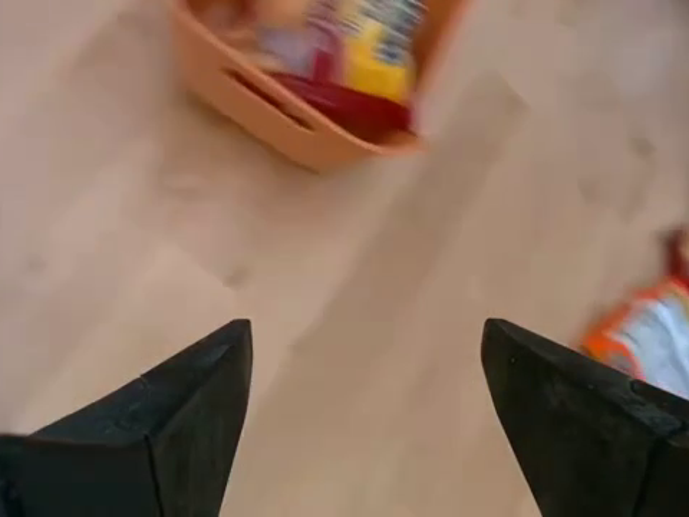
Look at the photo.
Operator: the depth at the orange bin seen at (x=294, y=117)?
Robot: 22.0 centimetres
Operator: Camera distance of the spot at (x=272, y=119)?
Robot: 23.1 centimetres
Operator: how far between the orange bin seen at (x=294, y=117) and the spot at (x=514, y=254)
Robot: 20.1 centimetres
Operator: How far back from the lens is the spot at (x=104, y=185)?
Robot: 23.1 centimetres
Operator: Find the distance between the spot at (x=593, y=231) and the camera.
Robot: 38.1 centimetres
